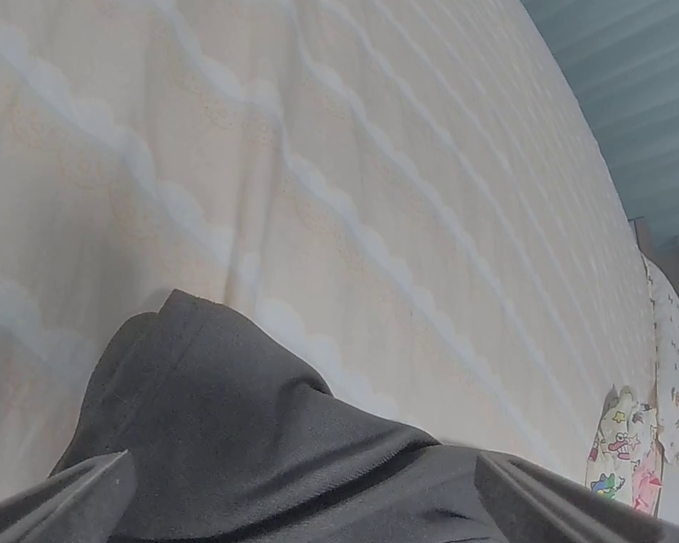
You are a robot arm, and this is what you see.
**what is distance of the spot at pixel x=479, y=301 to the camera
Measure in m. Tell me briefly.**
I'd say 0.296 m.

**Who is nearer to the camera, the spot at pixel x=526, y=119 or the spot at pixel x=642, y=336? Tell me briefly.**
The spot at pixel x=526, y=119 is nearer the lens.

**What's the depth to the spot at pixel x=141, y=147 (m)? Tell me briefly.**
Depth: 0.139 m.

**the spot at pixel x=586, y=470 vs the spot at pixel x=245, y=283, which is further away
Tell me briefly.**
The spot at pixel x=586, y=470, by depth.

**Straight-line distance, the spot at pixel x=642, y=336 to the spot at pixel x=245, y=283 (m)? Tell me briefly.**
Around 1.283 m.

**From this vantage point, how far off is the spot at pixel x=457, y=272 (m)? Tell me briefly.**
Close to 0.279 m.

